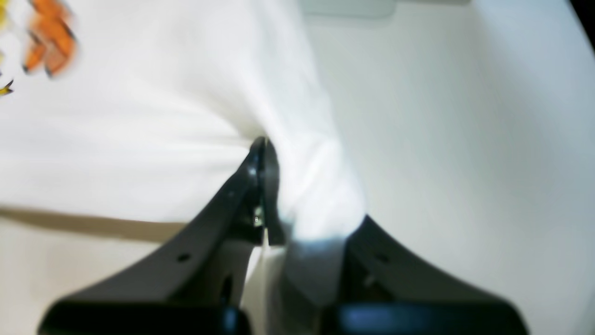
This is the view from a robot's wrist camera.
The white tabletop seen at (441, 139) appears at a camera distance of 29.1 cm.
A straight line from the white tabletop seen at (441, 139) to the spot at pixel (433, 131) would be 1.3 cm long.
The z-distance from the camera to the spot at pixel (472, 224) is 26.3 cm.
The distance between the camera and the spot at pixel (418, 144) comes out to 28.9 cm.
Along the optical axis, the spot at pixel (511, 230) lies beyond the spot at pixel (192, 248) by 19.6 cm.
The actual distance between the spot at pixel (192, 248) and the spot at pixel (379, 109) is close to 27.8 cm.
